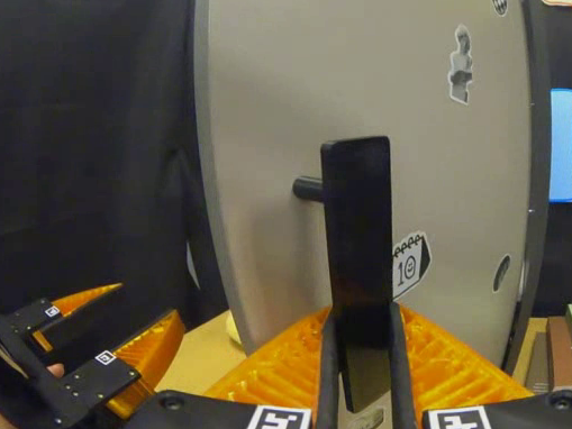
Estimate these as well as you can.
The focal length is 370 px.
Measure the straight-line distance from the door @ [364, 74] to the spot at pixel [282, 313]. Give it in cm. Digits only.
13.5

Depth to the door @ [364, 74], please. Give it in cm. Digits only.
15.9

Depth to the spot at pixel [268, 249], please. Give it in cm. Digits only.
15.0

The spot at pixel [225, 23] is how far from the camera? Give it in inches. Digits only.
4.6

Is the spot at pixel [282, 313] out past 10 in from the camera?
No

